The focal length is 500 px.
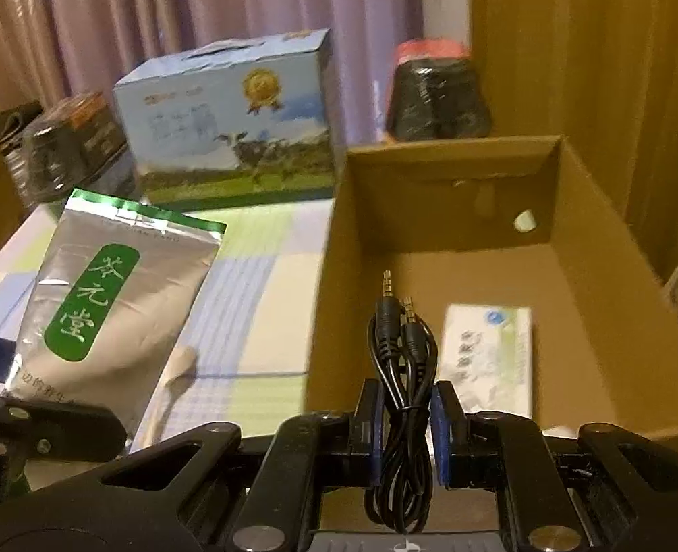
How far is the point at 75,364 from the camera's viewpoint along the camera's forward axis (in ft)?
0.538

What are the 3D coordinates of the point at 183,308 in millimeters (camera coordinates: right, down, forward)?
(-65, 13, 204)

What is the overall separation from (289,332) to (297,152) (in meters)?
0.251

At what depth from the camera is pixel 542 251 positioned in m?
0.517

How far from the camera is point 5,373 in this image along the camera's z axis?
0.591 ft

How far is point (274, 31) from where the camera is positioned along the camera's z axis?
4.780ft

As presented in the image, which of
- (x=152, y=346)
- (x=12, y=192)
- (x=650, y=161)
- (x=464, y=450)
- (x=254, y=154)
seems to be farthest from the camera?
(x=12, y=192)

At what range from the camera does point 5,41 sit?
4.813 feet

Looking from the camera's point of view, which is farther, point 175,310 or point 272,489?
point 175,310

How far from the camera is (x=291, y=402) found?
16.52 inches

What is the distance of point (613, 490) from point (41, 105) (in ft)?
6.452

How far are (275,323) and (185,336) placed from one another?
3.79 inches

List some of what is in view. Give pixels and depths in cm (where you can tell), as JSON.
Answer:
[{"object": "coiled black audio cable", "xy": [400, 380]}, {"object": "white packet", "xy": [492, 352], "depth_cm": 38.9}]

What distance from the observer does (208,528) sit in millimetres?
66

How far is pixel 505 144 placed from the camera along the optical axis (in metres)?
0.454

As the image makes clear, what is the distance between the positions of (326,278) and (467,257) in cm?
23.4

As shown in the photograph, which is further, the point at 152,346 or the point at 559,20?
the point at 559,20

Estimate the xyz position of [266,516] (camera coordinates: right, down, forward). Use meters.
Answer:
(-0.011, 0.032, 0.063)
